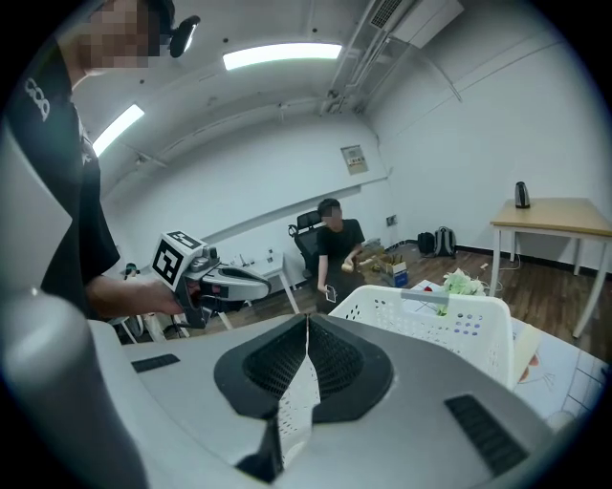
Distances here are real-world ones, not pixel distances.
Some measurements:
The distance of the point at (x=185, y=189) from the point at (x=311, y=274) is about 2.62 m.
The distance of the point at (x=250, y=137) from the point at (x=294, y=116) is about 0.91 m.
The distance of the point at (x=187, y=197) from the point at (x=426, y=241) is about 4.16 m.
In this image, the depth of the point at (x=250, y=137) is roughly 2.13 m.
